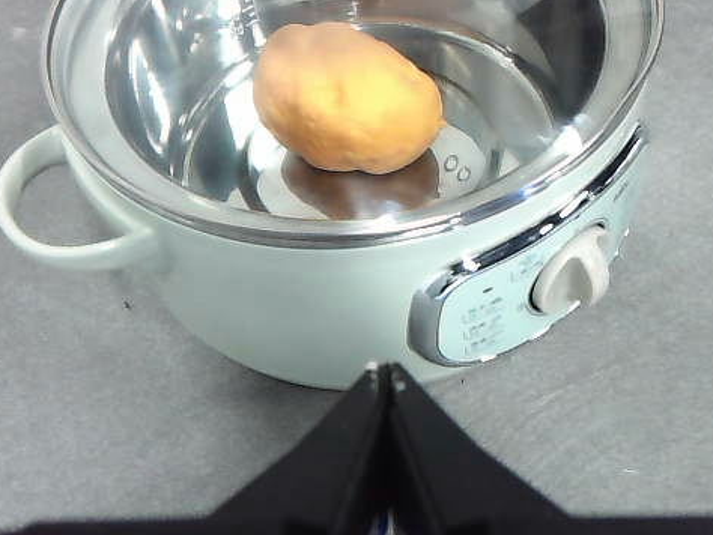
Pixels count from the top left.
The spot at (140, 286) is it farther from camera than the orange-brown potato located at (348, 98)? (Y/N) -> Y
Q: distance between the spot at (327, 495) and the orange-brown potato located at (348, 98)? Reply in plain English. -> Measured point to point, the spot at (327, 495) and the orange-brown potato located at (348, 98) are 24.5 centimeters apart.
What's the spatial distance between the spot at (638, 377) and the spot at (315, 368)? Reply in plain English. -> The 3D distance between the spot at (638, 377) and the spot at (315, 368) comes to 15.6 centimeters.
